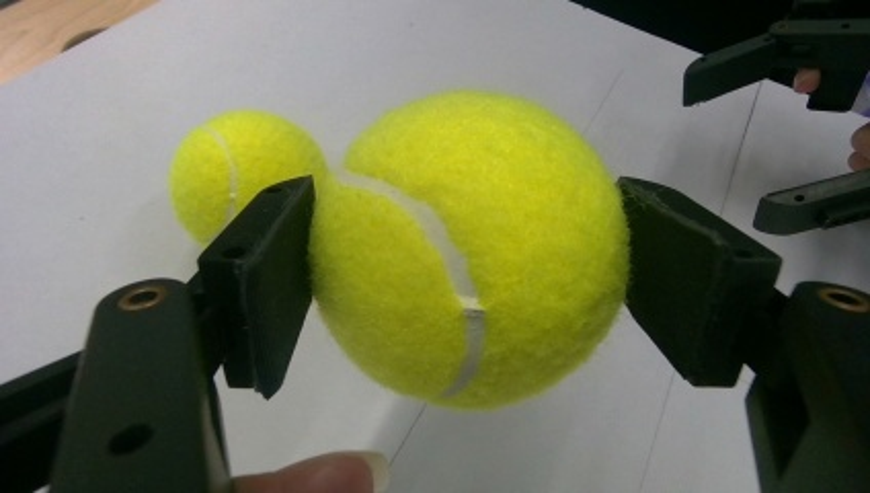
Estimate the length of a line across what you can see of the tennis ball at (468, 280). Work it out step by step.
Physical size: about 5.3 cm
Edges: (468, 91), (468, 407)
Size in pixels = 407 - 91 = 316 px
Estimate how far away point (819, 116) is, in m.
0.33
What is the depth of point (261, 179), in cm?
16.9
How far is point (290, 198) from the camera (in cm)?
9.0
